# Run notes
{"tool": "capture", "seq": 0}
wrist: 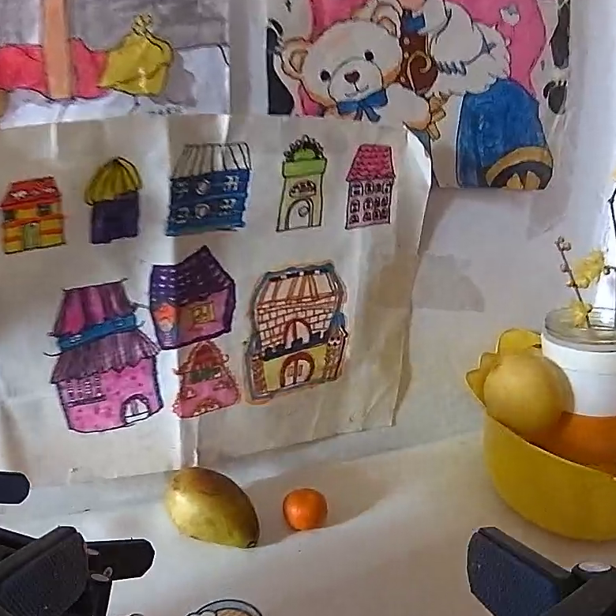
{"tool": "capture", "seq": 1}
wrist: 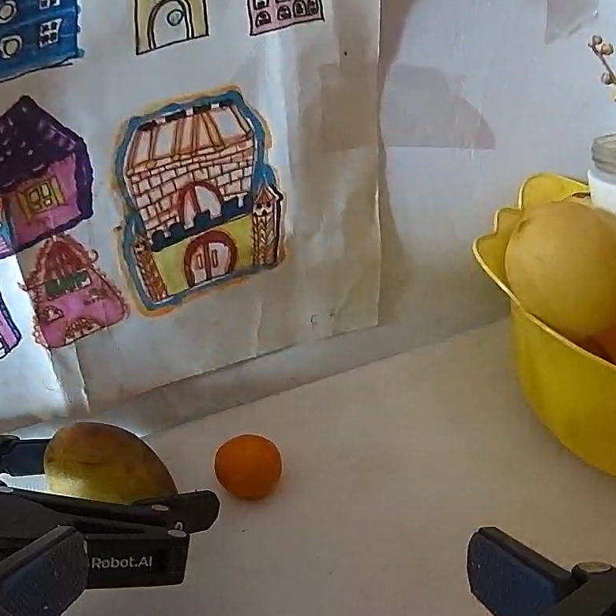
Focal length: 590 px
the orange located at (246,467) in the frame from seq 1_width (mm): 34
